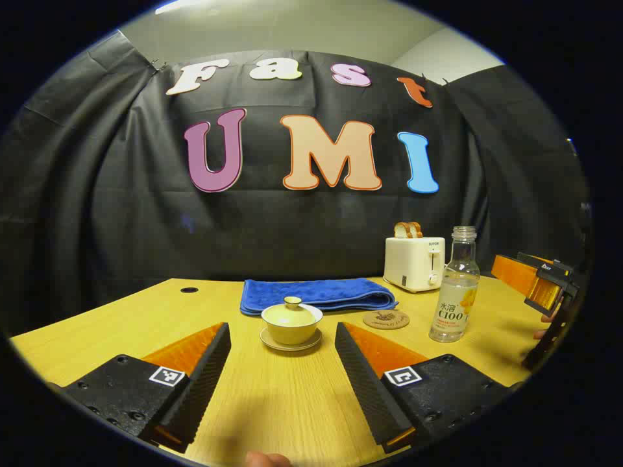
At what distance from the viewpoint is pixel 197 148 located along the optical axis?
0.595 meters

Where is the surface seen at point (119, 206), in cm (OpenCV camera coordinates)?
(-63.8, -11.0, 46.8)

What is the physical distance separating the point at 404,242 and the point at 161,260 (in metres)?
0.784

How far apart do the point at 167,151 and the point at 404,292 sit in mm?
959

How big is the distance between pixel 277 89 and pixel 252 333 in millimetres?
935

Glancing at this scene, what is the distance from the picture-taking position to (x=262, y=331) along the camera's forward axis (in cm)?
26.8

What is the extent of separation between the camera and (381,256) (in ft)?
2.259

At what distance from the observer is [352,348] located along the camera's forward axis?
0.109 meters

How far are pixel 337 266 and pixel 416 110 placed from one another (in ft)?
2.867

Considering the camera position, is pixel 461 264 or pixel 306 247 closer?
pixel 461 264

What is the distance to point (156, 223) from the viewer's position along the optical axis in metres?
0.582

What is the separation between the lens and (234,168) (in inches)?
22.45

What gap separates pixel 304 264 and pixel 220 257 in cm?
27.8

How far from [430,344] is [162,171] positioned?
91.5 centimetres

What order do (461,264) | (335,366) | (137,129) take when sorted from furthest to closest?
(137,129) → (461,264) → (335,366)

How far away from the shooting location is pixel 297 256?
0.670 m

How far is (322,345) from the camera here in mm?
256

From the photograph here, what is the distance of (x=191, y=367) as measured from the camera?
0.234 ft

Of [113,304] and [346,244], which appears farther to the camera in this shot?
[346,244]

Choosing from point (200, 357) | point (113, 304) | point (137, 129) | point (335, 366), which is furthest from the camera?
point (137, 129)

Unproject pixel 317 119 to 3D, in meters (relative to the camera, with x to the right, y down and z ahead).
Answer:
(0.035, -0.477, 0.658)

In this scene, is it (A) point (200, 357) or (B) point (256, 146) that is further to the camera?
(B) point (256, 146)

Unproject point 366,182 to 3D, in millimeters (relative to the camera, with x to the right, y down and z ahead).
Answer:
(192, -195, 671)
